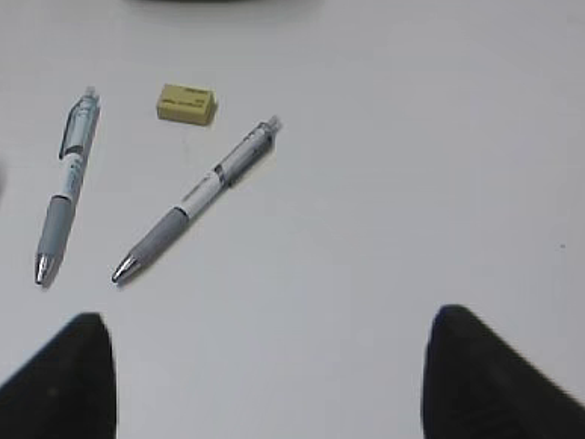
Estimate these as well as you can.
How far is the surface at (112, 40) from the surface at (482, 109)? I need it in cm.
=> 25.4 cm
Distance from camera: which is greater, the surface at (482, 109) or the surface at (3, 423)?
=> The surface at (482, 109)
Distance of the surface at (70, 414) relative to the surface at (3, 423)? I need it in cm.
=> 1.3 cm
Estimate how far from the lens the surface at (112, 40) is. I need it in cm.
=> 51.1 cm
Of the surface at (70, 414) and the surface at (339, 232), which sits deeper in the scene?
=> The surface at (339, 232)
Need depth of the surface at (420, 255) from the camera. I need it in cm.
=> 40.3 cm
Estimate the true distance between the surface at (395, 418) and the surface at (339, 232). I need it in cm.
=> 10.9 cm
